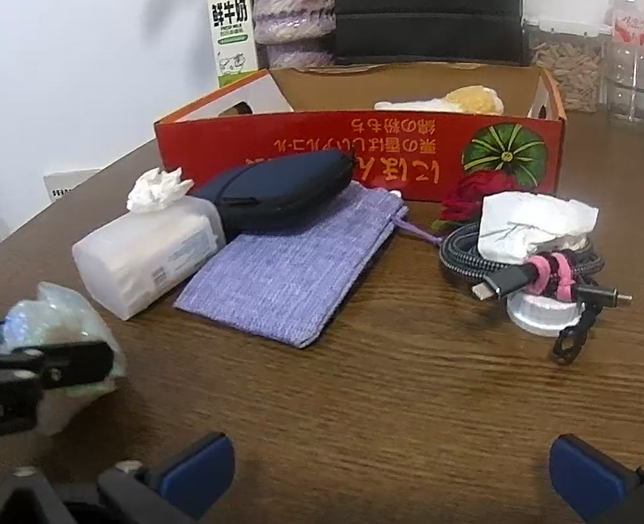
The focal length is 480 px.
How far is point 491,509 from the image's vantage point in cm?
14.7

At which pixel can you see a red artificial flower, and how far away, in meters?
(471, 191), 0.294 meters

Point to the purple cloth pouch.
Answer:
(295,270)

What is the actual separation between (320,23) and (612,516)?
72.0 cm

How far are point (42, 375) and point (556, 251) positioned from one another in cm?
24.3

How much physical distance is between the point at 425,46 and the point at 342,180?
0.419m

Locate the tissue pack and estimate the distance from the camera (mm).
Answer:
(146, 257), 272 mm

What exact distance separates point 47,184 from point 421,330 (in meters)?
1.391

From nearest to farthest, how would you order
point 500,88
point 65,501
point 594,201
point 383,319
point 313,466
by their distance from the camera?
point 65,501, point 313,466, point 383,319, point 594,201, point 500,88

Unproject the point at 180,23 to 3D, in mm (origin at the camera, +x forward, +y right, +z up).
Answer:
(860, -294, 478)

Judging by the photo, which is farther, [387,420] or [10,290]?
[10,290]

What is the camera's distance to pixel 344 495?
0.163 m

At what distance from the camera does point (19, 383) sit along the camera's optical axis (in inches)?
5.40

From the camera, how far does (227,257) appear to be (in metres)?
0.296

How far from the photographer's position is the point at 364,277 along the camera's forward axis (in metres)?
0.281

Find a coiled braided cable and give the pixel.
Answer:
[523, 270]

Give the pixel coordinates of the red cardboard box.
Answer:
(361,159)

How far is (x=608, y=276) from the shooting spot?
253 millimetres

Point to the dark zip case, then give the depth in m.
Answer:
(282, 191), 0.276 m

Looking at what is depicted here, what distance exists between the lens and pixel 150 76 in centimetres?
95.4

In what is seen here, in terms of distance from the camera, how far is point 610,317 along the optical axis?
223 mm

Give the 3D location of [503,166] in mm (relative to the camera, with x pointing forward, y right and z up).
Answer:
(317, 123, 69)

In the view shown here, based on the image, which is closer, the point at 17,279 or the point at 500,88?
the point at 17,279
